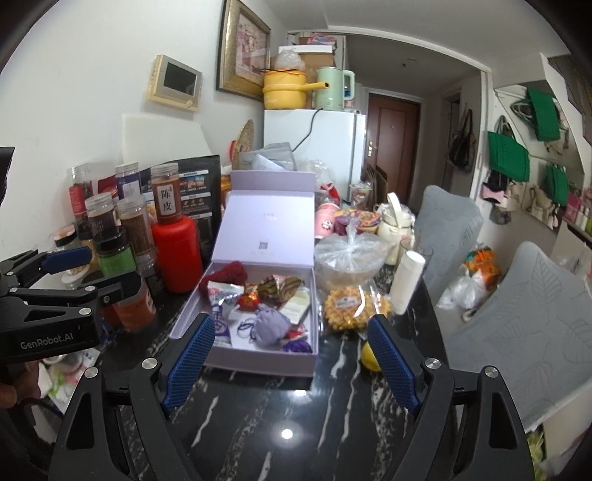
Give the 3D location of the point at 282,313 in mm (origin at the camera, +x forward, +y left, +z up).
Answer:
(372, 15, -102)

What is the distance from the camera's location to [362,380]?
300mm

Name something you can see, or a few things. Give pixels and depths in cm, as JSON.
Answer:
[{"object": "small purple tuft", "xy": [296, 346], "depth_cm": 31.4}, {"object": "jars", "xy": [130, 226], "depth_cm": 32.7}]

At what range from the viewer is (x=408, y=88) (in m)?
2.381

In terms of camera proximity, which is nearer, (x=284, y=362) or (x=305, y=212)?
(x=284, y=362)

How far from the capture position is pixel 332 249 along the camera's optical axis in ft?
1.516

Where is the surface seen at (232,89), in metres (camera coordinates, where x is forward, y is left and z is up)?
(0.747, 0.244, 0.677)

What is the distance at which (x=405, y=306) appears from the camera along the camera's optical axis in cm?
41.8

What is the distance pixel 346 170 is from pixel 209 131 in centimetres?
66.0

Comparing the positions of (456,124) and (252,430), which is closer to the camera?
(252,430)

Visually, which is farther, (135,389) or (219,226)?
(219,226)

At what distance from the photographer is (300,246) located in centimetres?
49.5

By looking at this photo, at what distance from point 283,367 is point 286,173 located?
44.6 centimetres

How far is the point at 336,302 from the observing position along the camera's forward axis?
1.325 ft

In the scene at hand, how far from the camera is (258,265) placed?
1.553 ft

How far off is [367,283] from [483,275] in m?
1.703

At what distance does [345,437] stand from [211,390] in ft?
0.653

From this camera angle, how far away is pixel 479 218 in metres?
0.473
